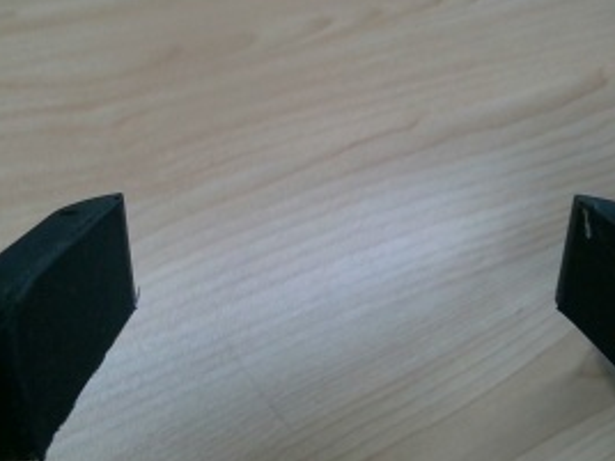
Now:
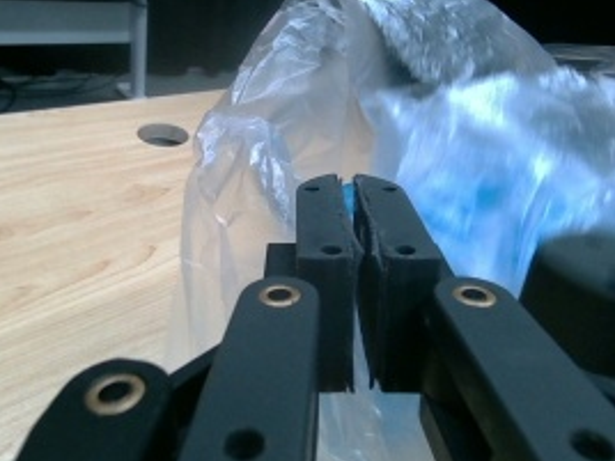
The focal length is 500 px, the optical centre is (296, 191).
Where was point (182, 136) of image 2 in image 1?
out of view
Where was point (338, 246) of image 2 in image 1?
moved
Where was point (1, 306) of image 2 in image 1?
[361, 21]
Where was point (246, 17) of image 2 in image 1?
out of view
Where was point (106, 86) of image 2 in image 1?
out of view
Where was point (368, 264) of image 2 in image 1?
on the gripper
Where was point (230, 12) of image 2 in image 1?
out of view
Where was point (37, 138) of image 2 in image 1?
out of view
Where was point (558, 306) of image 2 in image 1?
on the gripper
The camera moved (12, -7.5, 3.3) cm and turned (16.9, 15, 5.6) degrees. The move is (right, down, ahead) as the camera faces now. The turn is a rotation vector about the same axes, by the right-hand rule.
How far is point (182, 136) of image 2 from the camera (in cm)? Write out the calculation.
Match in image 1: out of view, so can't triangulate
Estimated depth: about 49.7 cm
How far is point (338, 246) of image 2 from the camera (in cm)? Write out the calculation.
Match in image 1: it moved, so can't triangulate
Estimated depth: about 8.2 cm
